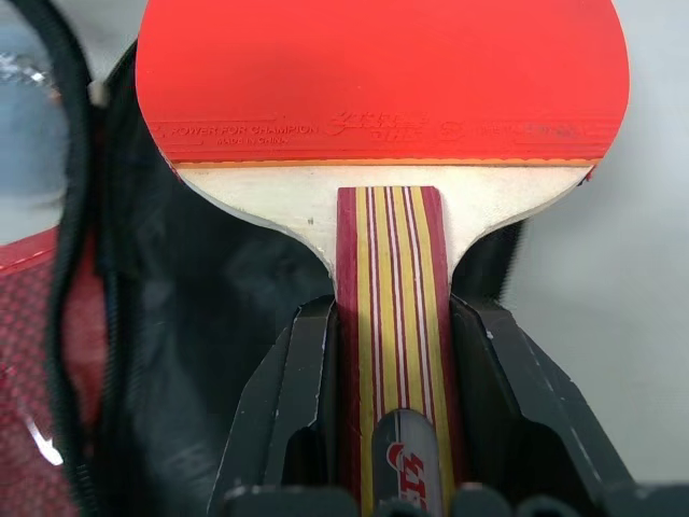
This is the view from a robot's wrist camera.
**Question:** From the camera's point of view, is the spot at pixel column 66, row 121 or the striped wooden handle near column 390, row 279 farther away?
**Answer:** spot at pixel column 66, row 121

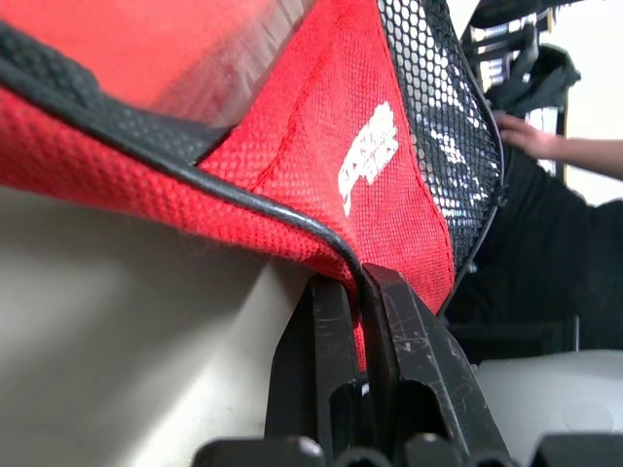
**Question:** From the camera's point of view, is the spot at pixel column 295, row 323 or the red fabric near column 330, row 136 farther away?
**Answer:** red fabric near column 330, row 136

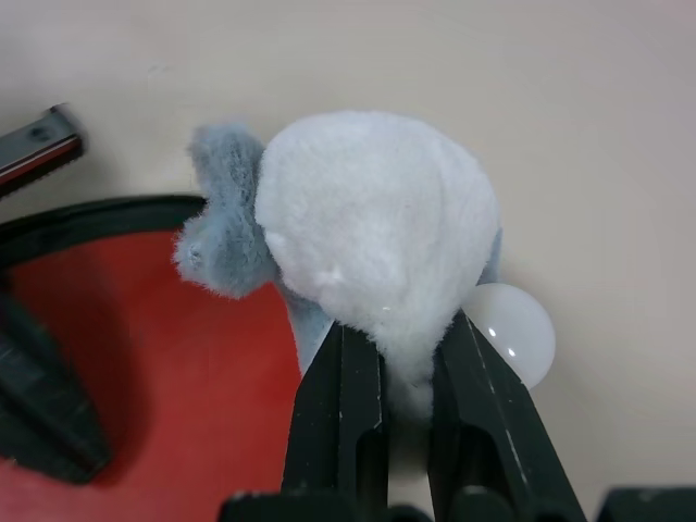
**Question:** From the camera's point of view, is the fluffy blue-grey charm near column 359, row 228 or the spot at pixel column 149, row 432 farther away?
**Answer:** spot at pixel column 149, row 432

